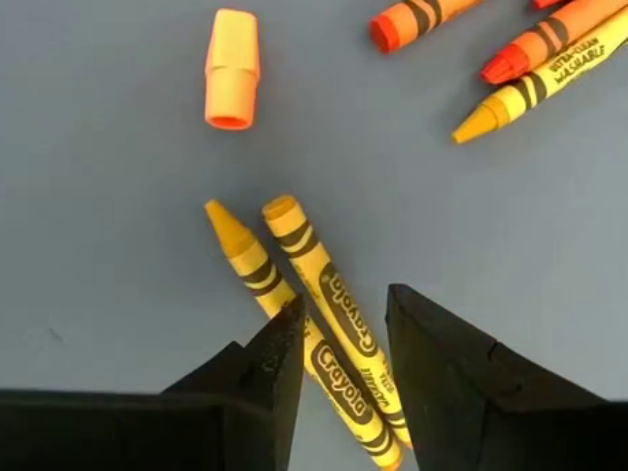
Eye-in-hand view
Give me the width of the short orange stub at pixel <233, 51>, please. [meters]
The real width of the short orange stub at pixel <233, 51> is roughly 0.01 m.
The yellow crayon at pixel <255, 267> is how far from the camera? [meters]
In camera coordinates, the yellow crayon at pixel <255, 267> has a depth of 0.11 m.
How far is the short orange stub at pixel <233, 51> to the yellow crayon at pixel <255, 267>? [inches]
The distance of the short orange stub at pixel <233, 51> from the yellow crayon at pixel <255, 267> is about 2 in.
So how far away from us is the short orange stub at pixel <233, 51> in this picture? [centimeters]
From the lens, the short orange stub at pixel <233, 51> is about 9 cm away.
